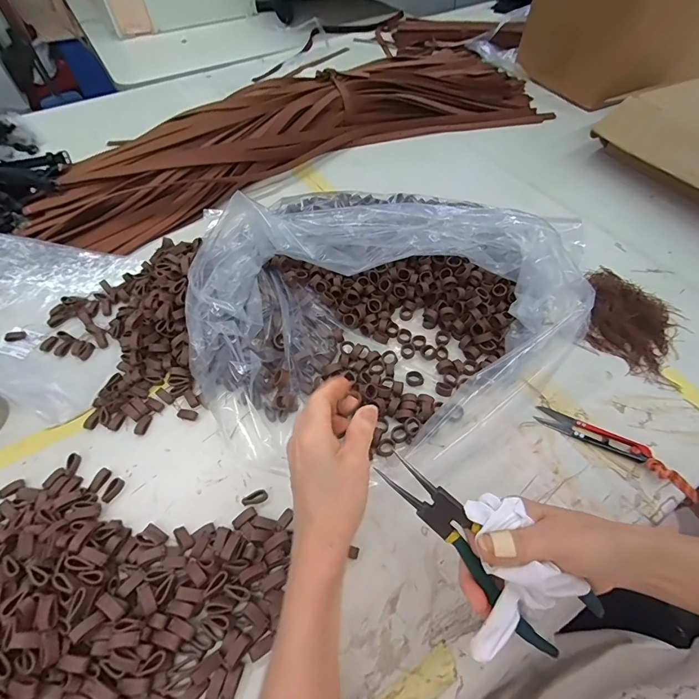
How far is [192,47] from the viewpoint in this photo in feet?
3.569

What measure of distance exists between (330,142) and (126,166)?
13.64 inches

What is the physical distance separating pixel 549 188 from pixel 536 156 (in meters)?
0.073

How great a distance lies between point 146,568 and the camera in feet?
1.098

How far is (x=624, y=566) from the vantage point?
265 mm

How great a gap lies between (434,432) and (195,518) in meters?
0.251

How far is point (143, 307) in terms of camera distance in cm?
45.9

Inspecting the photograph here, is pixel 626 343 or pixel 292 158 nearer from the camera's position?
pixel 626 343

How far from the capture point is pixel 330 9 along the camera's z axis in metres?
1.139

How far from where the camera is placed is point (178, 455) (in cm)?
40.7

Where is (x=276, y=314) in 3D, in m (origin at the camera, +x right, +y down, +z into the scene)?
(-0.090, -0.043, 0.474)

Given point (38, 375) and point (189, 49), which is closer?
point (38, 375)

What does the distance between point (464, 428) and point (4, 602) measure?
431 millimetres

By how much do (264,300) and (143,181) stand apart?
0.324m

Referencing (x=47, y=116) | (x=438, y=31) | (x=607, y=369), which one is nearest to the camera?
(x=607, y=369)

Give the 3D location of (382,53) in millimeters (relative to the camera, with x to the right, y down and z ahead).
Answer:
(87, -786, 1021)

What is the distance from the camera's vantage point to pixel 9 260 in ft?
1.760

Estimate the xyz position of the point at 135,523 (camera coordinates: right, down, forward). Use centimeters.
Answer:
(-20.3, 16.5, 36.5)

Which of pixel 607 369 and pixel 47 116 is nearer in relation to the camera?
pixel 607 369

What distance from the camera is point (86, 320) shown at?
509 mm

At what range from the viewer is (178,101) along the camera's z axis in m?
0.882

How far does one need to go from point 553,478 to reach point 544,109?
31.32 inches

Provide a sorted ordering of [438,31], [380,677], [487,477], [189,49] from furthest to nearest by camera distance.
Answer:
[189,49], [438,31], [487,477], [380,677]
